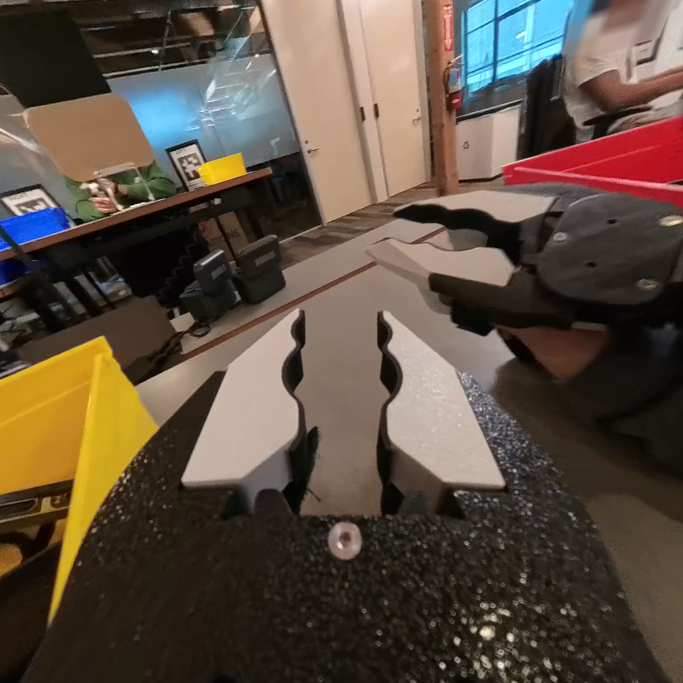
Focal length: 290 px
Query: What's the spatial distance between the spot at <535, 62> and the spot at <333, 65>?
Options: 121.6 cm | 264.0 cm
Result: 264.0 cm
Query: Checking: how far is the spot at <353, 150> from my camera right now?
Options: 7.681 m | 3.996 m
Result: 3.996 m
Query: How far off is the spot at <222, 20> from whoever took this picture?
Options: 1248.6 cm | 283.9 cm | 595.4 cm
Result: 283.9 cm
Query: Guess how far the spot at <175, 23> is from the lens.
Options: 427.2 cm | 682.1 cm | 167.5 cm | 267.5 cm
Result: 267.5 cm
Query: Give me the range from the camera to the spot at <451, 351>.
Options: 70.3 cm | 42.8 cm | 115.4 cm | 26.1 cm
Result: 26.1 cm
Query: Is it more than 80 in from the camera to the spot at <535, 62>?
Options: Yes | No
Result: Yes
